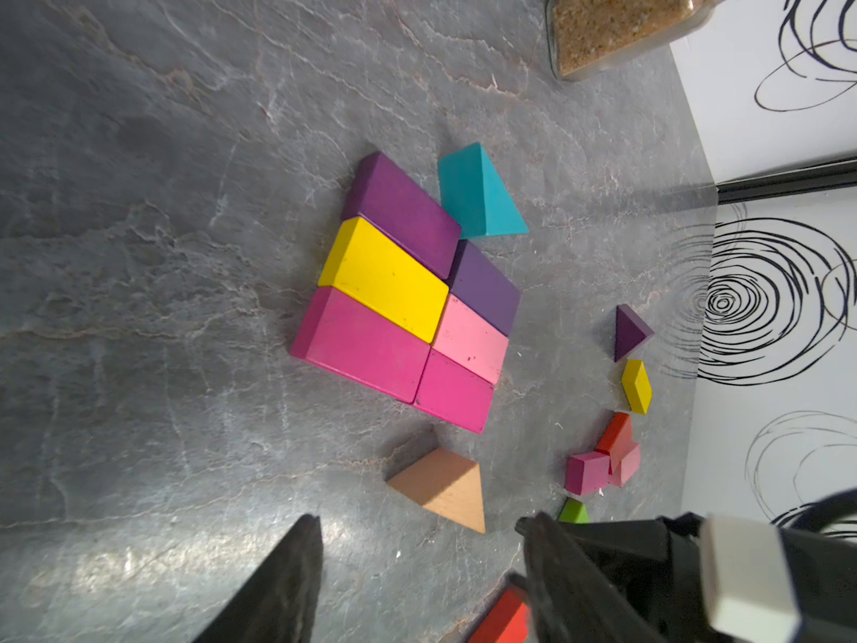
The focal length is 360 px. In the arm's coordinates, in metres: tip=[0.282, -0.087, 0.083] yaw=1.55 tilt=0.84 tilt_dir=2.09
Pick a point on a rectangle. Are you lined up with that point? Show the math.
Rectangle: at (384, 278)
Where the gripper would land if lowered vertically: (296, 444)
Gap right in the image ~ 0.036 m
Gap up in the image ~ 0.064 m
Image right, in the arm's axes = (cos(yaw), sin(yaw)) = (cos(1.55), sin(1.55)) = (0.021, 1.000)
Image up, in the arm's axes = (-sin(yaw), cos(yaw)) = (-1.000, 0.021)
Move = gap right * image right + gap up * image up = 0.036 * (0.021, 1.000) + 0.064 * (-1.000, 0.021) = (-0.063, 0.037) m
Goal = tip + move = (0.282, -0.087) + (-0.063, 0.037) = (0.219, -0.050) m
Length of the move = sqrt((-0.063)**2 + 0.037**2) = 0.073 m
Lined up (within 0.02 m)? 0.073 >= 0.02, so no
